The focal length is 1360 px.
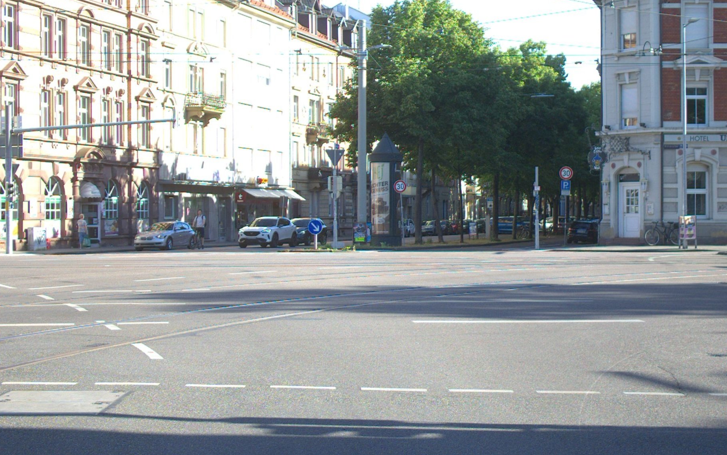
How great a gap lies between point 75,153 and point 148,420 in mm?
58941

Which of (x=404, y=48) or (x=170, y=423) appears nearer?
(x=170, y=423)

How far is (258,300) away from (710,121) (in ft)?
135

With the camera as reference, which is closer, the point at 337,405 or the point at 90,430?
the point at 90,430

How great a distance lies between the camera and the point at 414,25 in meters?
68.5

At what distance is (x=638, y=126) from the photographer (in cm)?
5906

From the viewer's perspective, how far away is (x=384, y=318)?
1745cm

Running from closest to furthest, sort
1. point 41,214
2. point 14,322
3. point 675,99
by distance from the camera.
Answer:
point 14,322
point 675,99
point 41,214

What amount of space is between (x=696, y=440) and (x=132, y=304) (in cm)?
1172

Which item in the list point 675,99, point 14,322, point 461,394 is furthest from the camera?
point 675,99

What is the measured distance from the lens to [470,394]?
10.8 meters

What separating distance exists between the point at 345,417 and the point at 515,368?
3316mm

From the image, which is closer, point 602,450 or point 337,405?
point 602,450

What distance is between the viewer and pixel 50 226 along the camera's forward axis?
63230 mm

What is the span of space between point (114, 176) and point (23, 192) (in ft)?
39.7

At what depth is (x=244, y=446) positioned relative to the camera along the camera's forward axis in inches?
330

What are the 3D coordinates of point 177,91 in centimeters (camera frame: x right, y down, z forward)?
(-1060, -767, 7752)

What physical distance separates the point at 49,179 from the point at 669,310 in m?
48.8

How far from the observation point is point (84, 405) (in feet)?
32.3

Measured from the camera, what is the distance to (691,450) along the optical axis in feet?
28.1

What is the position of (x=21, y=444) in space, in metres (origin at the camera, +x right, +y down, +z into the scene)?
(-2.05, 1.29, 8.18)

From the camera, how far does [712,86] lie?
189ft

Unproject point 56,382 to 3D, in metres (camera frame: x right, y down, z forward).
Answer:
(-2.49, 1.25, 11.04)
